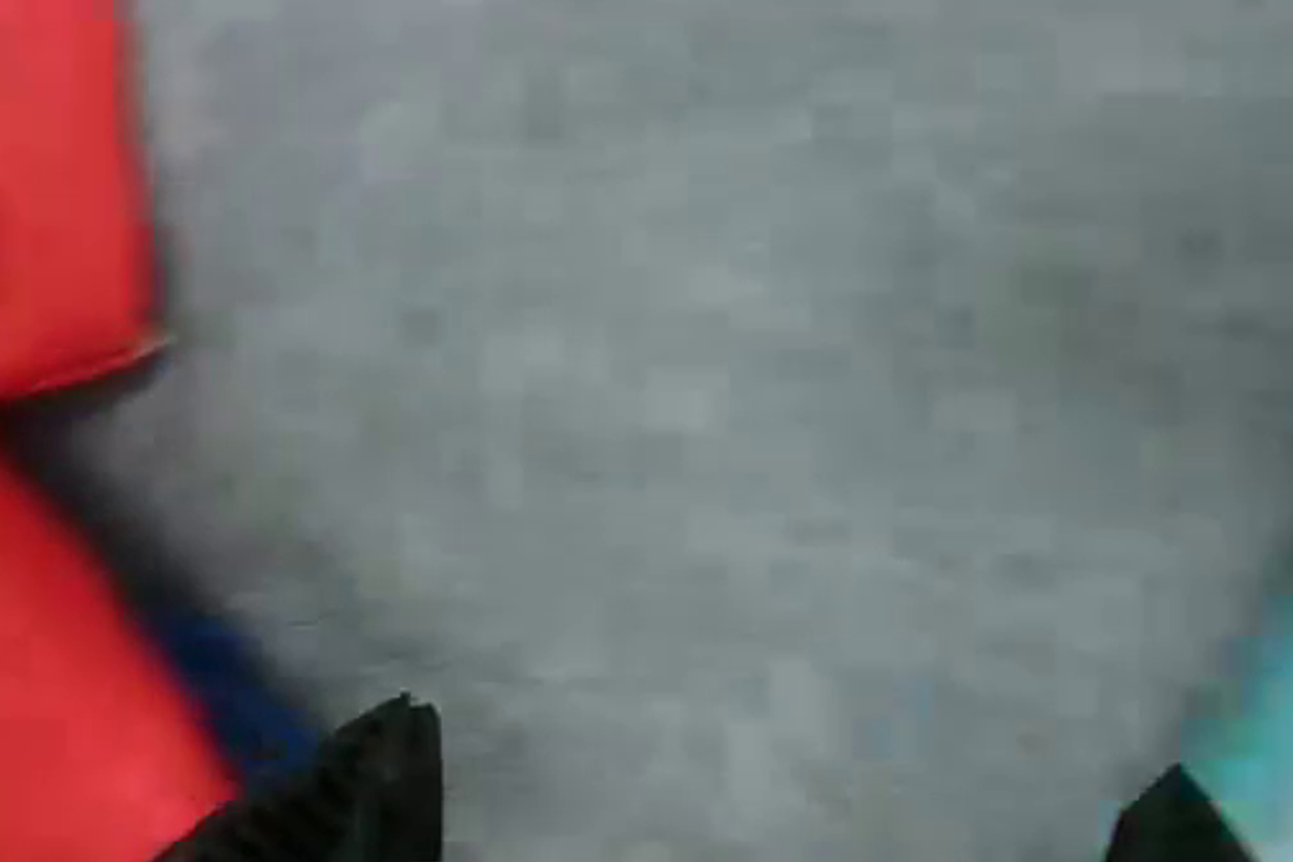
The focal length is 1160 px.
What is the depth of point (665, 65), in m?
0.181
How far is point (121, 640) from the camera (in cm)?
19.4
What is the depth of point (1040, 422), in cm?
19.6
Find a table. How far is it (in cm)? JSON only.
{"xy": [729, 368], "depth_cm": 19.6}
